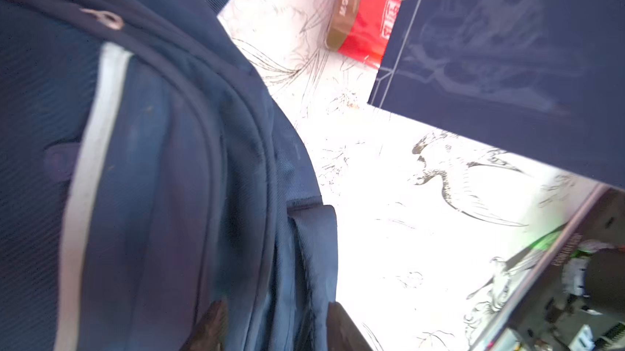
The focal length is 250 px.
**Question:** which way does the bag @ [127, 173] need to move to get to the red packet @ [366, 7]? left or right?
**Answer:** Right

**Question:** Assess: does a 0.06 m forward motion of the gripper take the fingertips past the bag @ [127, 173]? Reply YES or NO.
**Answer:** YES

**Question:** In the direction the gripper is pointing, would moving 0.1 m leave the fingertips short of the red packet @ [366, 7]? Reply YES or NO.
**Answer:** YES

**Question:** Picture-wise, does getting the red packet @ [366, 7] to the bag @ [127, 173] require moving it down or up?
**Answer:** Down

